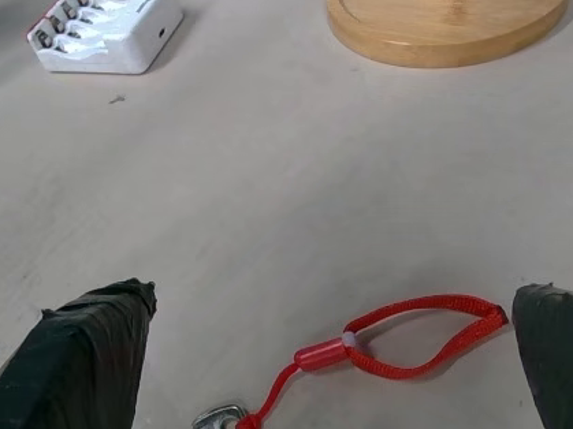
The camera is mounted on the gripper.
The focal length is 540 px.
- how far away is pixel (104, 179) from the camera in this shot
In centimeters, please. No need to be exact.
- 25 centimeters
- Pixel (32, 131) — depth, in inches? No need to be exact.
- 11 inches
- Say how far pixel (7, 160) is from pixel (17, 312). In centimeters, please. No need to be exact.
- 10 centimeters
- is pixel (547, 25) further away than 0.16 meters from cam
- Yes
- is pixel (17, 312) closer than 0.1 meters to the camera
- No
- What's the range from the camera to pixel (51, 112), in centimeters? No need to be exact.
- 30 centimeters
